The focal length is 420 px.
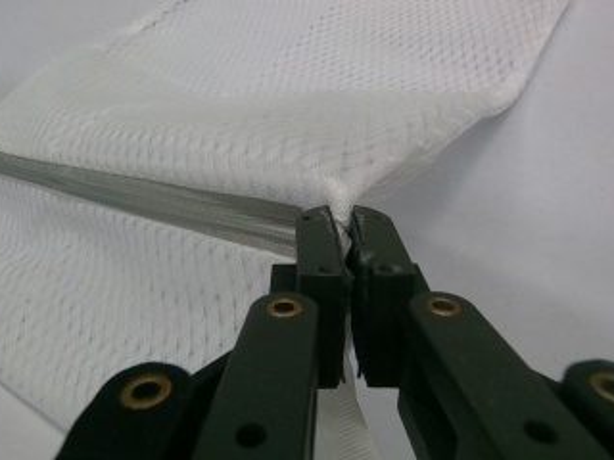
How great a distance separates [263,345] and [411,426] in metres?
0.032

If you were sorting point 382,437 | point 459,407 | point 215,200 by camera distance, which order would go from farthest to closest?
point 215,200
point 382,437
point 459,407

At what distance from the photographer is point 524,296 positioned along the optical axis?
0.521 feet

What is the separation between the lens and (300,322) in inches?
2.70

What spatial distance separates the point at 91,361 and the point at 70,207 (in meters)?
0.086

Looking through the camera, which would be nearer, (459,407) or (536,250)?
(459,407)

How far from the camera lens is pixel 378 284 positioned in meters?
0.078

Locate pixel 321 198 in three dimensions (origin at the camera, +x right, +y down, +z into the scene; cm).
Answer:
(0.5, -1.0, 13.5)

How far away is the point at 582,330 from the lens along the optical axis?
0.148 metres

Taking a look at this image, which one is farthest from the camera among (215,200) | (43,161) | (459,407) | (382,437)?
(43,161)

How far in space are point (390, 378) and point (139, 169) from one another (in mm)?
155

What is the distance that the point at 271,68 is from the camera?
269 mm

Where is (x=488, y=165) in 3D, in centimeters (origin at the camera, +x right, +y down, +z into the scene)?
(8.6, -3.1, 19.6)

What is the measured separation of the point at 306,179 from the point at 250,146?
0.127 ft

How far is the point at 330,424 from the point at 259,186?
0.296 ft

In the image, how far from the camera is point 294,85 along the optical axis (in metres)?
0.254

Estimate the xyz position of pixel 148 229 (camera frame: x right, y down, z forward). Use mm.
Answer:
(-71, 0, 189)

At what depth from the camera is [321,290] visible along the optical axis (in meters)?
0.080

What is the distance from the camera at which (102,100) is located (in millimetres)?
275

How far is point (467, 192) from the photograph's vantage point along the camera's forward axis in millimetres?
190

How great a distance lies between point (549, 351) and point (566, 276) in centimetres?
3.2

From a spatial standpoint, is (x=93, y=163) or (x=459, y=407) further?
(x=93, y=163)

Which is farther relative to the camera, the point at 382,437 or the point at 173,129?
the point at 173,129
